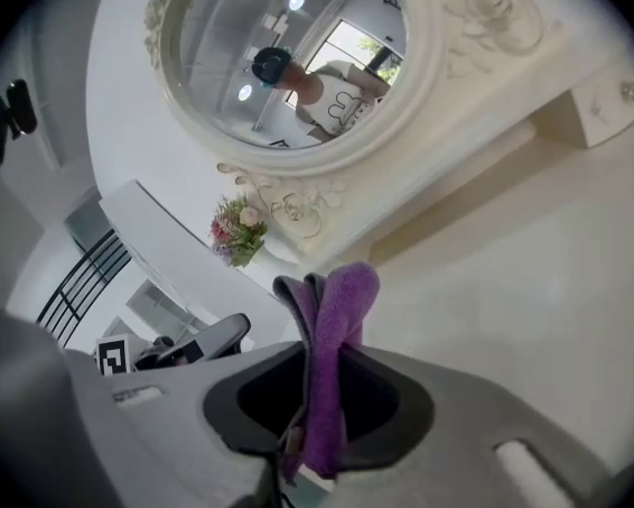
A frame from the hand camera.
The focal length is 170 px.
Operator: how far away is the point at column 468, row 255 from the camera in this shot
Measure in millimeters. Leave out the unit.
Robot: 150
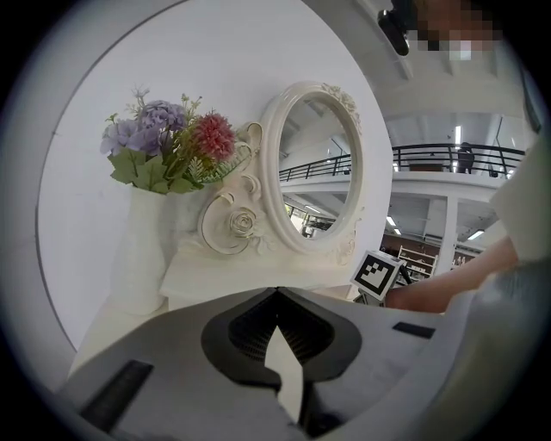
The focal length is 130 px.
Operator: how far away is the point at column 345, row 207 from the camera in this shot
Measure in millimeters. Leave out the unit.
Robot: 569
